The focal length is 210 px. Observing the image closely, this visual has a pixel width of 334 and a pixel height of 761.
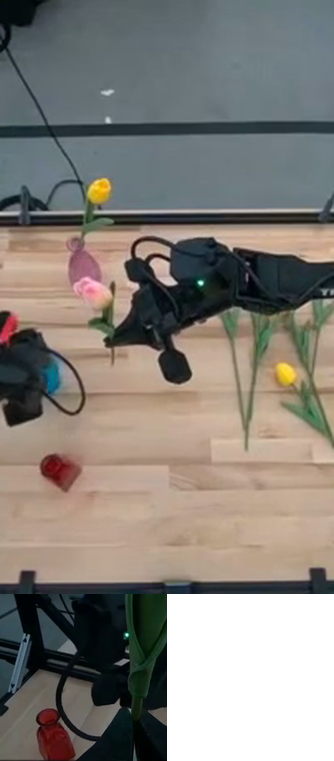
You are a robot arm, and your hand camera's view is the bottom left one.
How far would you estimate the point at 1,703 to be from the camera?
52.0 centimetres

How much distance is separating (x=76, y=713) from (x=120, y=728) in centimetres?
41.1

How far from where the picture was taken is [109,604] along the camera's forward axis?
0.199 meters

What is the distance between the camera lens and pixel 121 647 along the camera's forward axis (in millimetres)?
219

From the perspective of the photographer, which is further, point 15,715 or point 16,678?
point 16,678

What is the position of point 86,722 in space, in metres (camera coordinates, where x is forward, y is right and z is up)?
(0.461, 0.008, -0.098)

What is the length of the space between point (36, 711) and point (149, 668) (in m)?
0.439

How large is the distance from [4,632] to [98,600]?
250.3 centimetres

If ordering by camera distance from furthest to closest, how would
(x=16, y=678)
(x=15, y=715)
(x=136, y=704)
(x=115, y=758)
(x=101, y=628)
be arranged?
1. (x=16, y=678)
2. (x=15, y=715)
3. (x=101, y=628)
4. (x=136, y=704)
5. (x=115, y=758)

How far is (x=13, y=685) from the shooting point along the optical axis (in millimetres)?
554

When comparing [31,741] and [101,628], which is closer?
[101,628]

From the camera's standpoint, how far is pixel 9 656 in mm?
652

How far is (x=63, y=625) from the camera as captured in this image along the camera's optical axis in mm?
497

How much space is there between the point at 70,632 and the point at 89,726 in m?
0.218

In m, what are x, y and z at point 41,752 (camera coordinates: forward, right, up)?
(0.400, -0.075, -0.137)

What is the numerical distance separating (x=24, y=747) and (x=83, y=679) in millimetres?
224

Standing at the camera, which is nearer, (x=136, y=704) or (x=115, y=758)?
(x=115, y=758)

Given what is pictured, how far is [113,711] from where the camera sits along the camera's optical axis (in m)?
0.480

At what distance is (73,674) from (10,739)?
0.732 feet

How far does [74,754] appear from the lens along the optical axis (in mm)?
403

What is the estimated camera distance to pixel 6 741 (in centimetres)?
44.2

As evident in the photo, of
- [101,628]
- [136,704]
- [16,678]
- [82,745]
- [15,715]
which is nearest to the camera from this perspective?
[136,704]

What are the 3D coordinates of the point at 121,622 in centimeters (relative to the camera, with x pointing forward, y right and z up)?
(20.2, 3.7, 5.3)
